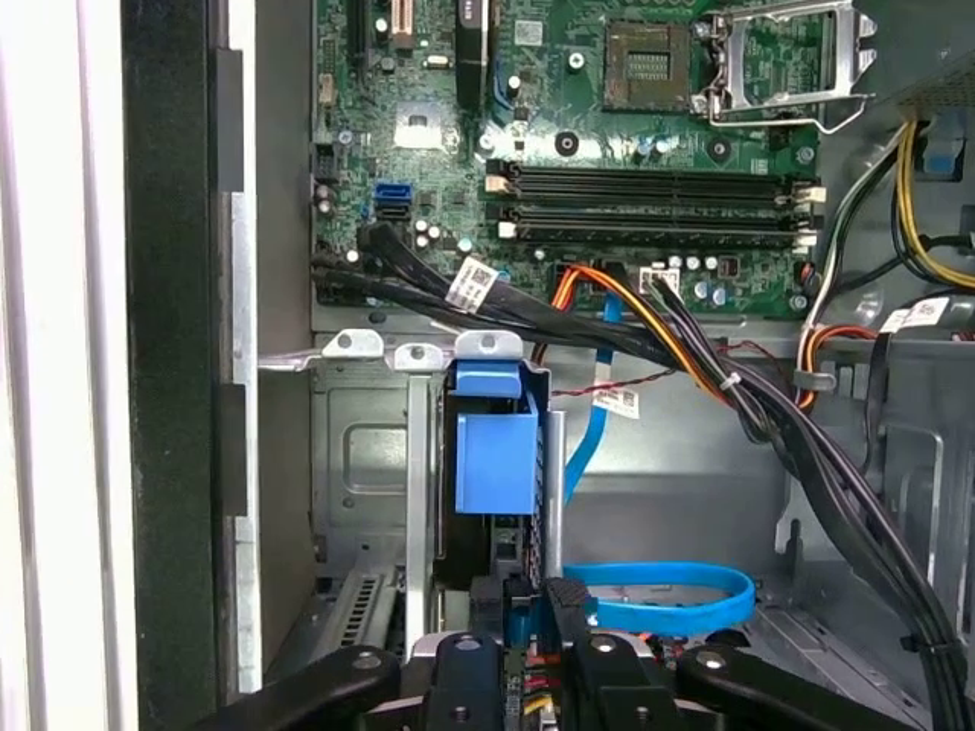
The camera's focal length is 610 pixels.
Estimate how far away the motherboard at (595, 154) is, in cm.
29.7
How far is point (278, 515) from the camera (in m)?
0.24
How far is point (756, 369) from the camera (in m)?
0.31
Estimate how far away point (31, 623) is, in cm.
31.5
